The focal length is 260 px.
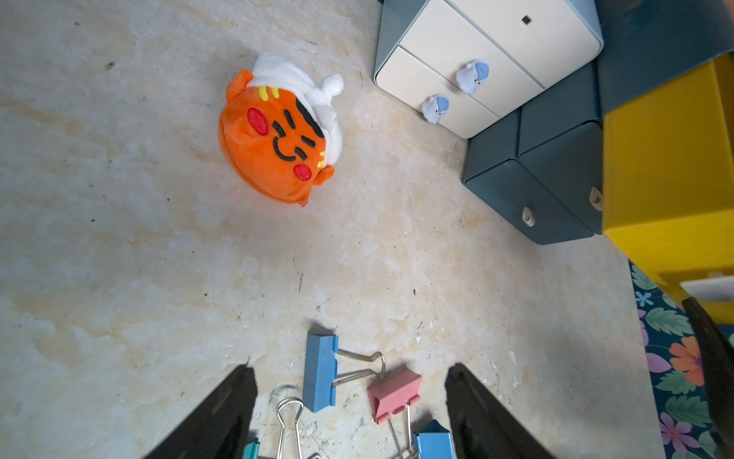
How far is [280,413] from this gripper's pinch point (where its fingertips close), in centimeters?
14.4

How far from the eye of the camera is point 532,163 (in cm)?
29.3

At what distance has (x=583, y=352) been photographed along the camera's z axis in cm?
42.2

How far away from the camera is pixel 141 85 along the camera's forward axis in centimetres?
20.4

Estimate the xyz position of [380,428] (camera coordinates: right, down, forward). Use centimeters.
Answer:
(2.3, 16.8, 23.3)

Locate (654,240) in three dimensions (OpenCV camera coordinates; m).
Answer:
(0.210, 0.006, 0.179)

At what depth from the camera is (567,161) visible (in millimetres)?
276

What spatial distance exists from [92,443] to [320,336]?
0.14 meters

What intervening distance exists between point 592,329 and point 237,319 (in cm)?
58.3

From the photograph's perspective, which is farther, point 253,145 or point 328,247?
point 328,247

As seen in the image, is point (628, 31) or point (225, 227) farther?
point (628, 31)

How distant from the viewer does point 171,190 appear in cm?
19.7

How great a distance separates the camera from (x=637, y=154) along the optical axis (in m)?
0.19

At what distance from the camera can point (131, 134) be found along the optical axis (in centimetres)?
19.4

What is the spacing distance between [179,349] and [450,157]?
36.5cm

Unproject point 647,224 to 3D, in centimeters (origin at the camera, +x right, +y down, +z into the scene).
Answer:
(19.7, -0.4, 17.2)

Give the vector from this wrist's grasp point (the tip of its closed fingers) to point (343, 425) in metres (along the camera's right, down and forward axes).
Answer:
(-0.010, 0.105, 0.123)

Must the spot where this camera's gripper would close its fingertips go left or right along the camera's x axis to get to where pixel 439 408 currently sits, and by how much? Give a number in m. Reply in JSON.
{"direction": "right", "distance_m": 0.088}

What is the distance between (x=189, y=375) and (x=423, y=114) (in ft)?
1.15

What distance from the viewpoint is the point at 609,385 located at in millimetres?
439

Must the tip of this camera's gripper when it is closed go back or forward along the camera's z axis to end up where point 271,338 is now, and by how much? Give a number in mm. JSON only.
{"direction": "forward", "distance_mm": 112}

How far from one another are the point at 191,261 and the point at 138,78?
0.474 ft

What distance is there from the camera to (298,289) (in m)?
0.23

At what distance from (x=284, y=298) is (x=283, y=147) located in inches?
4.56

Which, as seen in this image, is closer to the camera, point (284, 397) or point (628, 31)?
point (284, 397)

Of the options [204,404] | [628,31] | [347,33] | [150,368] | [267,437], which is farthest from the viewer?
[347,33]

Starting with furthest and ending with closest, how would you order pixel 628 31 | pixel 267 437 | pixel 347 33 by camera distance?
1. pixel 347 33
2. pixel 628 31
3. pixel 267 437
